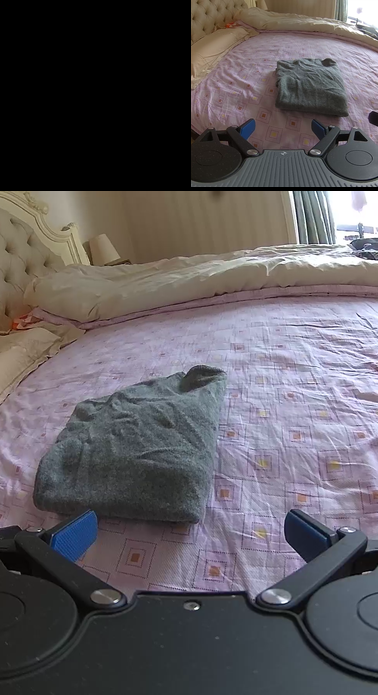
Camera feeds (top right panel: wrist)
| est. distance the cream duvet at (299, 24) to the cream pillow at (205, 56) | 71.2 centimetres |
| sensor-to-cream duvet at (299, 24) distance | 72.9 centimetres |
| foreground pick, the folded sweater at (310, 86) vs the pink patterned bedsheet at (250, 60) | the folded sweater |
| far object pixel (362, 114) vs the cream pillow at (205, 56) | the cream pillow at (205, 56) |
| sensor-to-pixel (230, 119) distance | 25.8 centimetres |
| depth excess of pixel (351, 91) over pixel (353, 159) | 26.9 centimetres |
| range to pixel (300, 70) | 32.8 centimetres |
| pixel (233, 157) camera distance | 5.0 centimetres |
